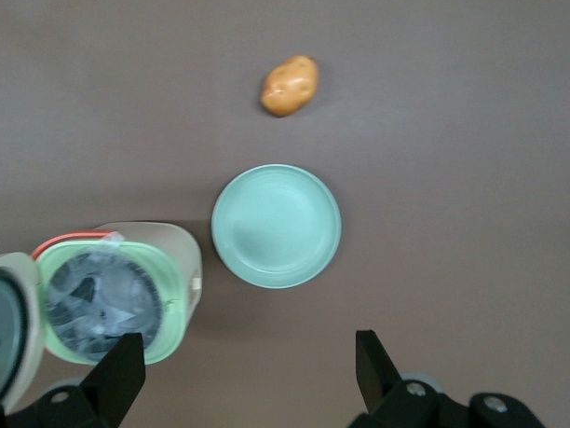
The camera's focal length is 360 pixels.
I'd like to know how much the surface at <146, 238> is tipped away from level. 88°
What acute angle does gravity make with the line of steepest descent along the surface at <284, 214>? 90°
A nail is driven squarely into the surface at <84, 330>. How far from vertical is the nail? 3°
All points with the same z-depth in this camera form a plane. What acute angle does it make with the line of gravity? 80°
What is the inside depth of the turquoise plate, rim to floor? 1.8 centimetres
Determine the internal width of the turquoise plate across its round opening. 19.0 centimetres
